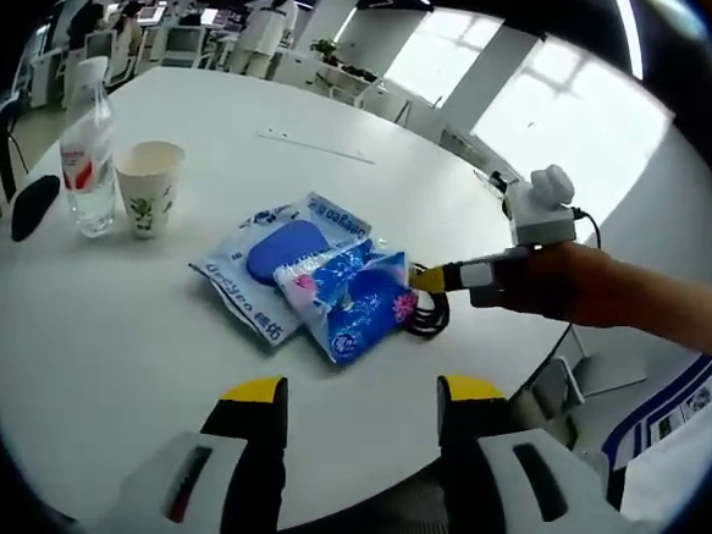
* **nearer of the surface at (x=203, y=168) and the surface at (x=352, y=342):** the surface at (x=352, y=342)
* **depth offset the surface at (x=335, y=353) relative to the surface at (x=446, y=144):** -1882 millimetres
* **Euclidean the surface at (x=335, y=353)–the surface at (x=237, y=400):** 132 millimetres
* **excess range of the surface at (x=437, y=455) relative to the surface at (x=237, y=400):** 111 millimetres
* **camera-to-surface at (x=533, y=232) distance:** 184 millimetres
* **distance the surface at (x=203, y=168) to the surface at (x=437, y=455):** 454 millimetres
